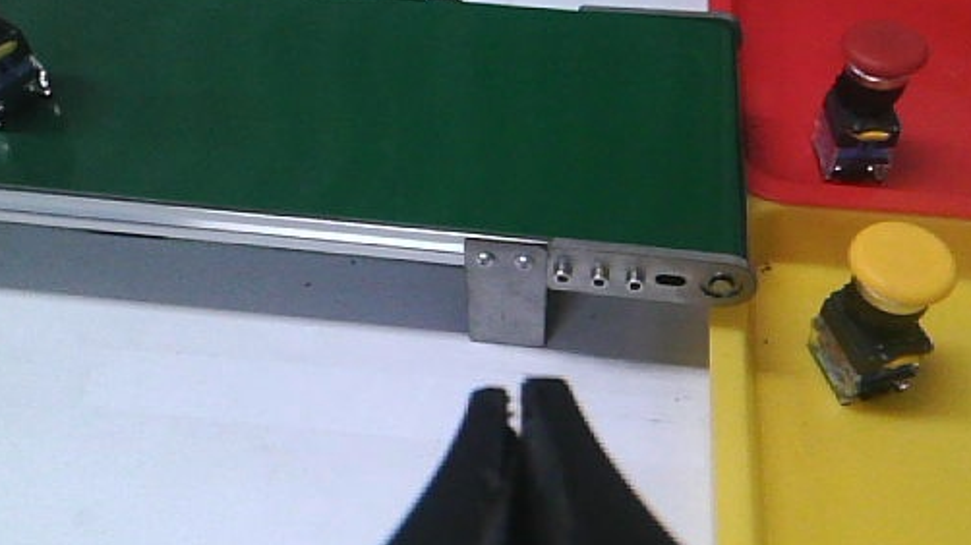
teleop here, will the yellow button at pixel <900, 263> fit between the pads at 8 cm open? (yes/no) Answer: Yes.
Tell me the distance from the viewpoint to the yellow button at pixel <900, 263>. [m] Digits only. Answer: 0.349
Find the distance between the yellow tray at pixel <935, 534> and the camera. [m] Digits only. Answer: 0.358
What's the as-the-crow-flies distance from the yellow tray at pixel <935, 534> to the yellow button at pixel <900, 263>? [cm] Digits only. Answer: 10.3
